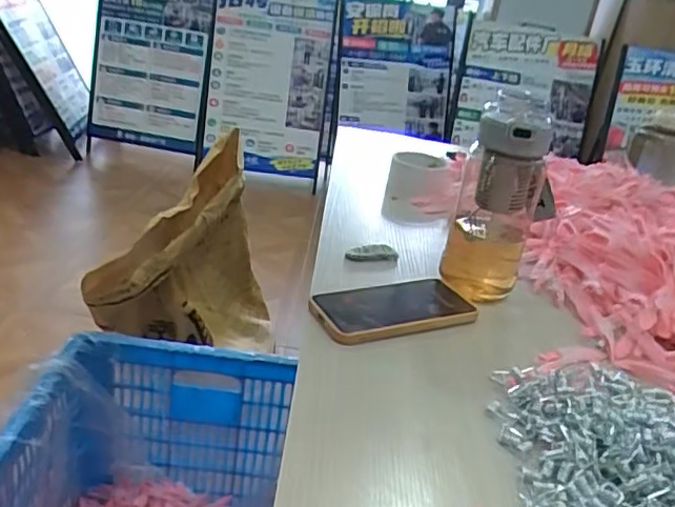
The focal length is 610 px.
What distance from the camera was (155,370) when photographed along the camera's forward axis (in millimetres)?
1065

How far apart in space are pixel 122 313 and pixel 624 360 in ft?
3.341

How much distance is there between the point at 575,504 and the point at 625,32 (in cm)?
264.7

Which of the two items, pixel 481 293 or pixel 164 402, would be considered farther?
pixel 164 402

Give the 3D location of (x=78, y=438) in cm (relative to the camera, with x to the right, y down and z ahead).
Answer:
(-42.9, 30.6, 100.6)

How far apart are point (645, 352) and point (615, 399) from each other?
0.144 meters

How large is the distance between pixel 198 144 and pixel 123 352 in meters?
1.912

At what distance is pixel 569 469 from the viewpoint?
16.26 inches

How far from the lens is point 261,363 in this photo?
105.3 centimetres

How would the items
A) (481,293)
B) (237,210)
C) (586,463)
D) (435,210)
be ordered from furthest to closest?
(237,210) > (435,210) > (481,293) > (586,463)

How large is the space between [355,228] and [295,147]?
2222mm

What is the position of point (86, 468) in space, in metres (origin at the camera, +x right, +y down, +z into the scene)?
(-0.444, 0.380, 1.074)

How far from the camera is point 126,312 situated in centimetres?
128.7

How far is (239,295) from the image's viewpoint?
5.008 feet

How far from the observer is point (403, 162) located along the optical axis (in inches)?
36.59

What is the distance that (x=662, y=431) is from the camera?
1.379 feet

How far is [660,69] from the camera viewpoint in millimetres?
2301

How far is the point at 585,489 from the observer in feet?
1.318

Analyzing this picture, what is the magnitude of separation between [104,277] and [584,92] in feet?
7.354

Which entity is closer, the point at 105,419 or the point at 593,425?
the point at 593,425

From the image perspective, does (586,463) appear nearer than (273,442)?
Yes

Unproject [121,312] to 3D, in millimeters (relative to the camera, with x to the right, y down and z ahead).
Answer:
(-456, 125, 1281)

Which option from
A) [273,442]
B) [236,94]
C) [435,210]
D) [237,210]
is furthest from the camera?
[236,94]
